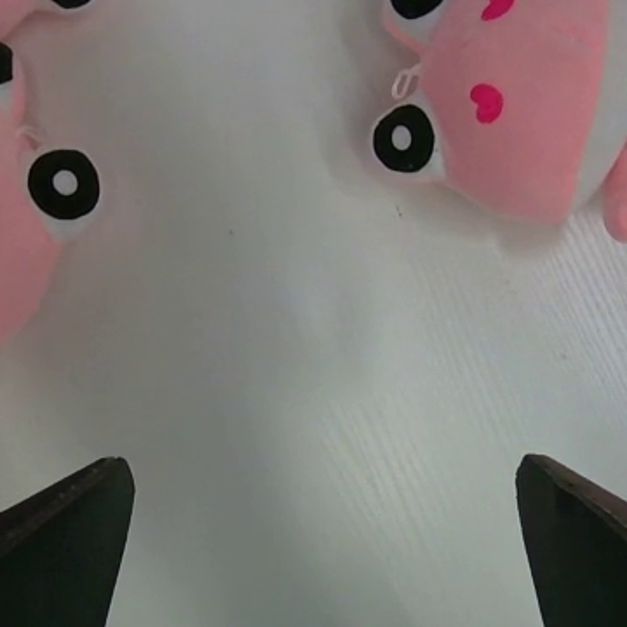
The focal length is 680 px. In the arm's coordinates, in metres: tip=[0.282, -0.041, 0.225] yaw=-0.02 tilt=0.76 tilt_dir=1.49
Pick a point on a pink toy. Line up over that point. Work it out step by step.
Pink toy: at (570, 86)
Going straight down, the gripper lands at: (305, 381)
Offset right in the image ~ 0.103 m
Offset up in the image ~ 0.122 m
Image right, in the arm's axes = (cos(yaw), sin(yaw)) = (cos(-0.02), sin(-0.02)) = (1.000, -0.020)
Image up, in the arm's axes = (-sin(yaw), cos(yaw)) = (0.020, 1.000)
Move = offset right * image right + offset up * image up = 0.103 * (1.000, -0.020) + 0.122 * (0.020, 1.000) = (0.105, 0.120) m
Goal = tip + move = (0.282, -0.041) + (0.105, 0.120) = (0.387, 0.079) m
Distance to move = sqrt(0.105**2 + 0.120**2) = 0.159 m
Lined up before moving (within 0.02 m)? 0.159 >= 0.02, so no
